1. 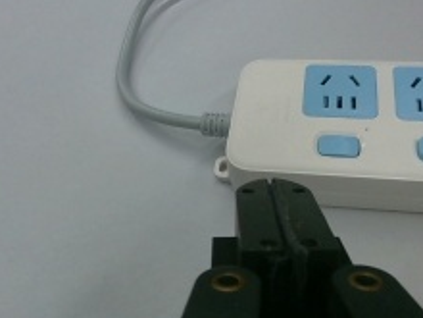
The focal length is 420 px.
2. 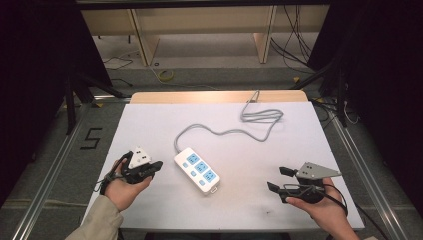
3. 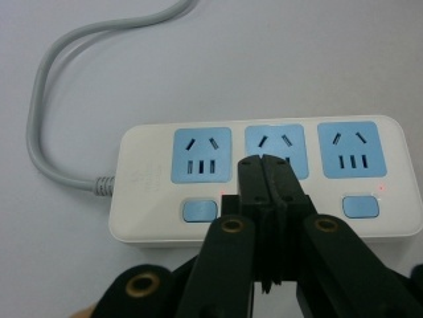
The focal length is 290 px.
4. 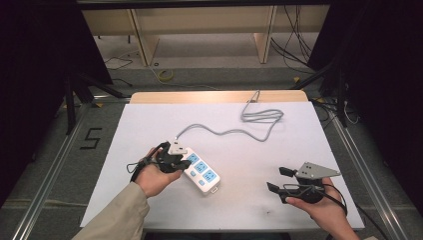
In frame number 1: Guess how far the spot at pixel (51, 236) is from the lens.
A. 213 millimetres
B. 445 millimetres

A

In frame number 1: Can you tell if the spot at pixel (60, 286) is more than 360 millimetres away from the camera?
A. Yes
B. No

B

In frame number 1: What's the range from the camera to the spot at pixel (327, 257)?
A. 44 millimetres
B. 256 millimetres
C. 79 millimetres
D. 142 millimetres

C

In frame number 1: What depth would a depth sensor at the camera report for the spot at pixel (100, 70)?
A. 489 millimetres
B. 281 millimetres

B

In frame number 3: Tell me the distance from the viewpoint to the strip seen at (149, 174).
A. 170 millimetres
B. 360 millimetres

A

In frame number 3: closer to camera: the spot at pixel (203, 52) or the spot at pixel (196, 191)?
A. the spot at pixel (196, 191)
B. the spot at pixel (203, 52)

A

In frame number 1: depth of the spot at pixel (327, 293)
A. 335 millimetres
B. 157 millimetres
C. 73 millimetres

C

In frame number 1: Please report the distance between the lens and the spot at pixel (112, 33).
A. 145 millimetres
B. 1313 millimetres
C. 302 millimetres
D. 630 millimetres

C

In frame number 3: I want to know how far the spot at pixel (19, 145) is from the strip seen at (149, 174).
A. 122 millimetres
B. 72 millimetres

A

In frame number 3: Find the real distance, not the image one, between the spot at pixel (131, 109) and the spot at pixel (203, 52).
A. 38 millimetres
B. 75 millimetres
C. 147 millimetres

B

